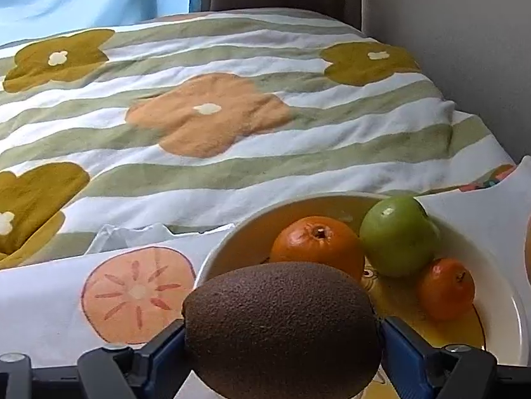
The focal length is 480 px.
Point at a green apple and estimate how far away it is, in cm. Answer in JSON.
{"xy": [399, 237], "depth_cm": 29.2}
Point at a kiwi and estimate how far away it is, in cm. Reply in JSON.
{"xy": [276, 335], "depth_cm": 12.2}
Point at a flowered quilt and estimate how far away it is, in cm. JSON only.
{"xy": [184, 122], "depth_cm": 79.9}
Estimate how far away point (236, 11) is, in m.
1.244
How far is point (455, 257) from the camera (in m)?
0.315
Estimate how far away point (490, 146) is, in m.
0.730
